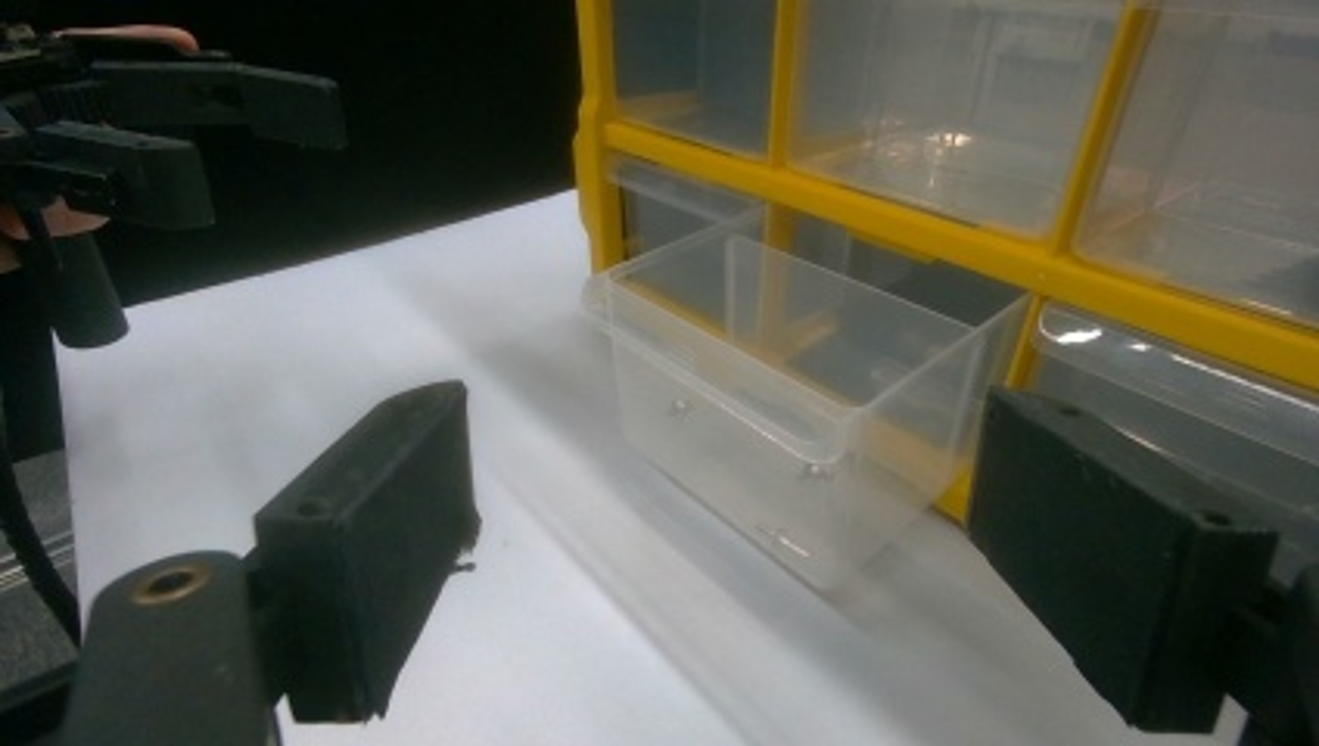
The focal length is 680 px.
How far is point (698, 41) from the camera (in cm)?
31.2
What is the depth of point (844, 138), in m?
0.267
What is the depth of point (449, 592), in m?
0.259
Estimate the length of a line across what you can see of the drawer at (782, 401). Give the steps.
True span ≈ 10.4 cm
Endpoints: (749, 535), (817, 267)
Apparent span = √((817 - 749)² + (535 - 267)²) = 276 px
